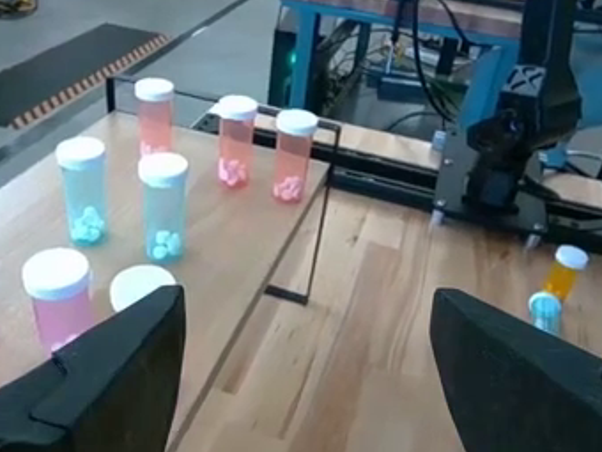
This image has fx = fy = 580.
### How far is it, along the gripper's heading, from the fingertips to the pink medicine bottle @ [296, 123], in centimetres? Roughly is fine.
28 cm more.

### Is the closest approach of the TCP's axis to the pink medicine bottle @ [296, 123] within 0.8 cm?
no

